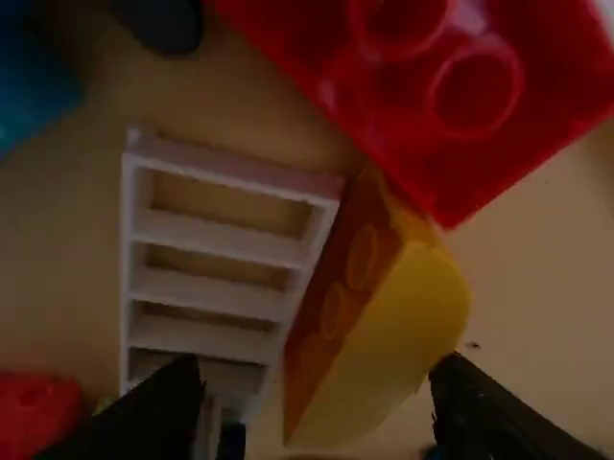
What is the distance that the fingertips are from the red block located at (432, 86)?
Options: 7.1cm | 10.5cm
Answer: 7.1cm
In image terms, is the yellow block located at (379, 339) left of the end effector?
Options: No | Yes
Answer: No
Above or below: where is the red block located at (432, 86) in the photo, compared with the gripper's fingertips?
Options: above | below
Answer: above
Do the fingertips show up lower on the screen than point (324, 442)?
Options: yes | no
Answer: no
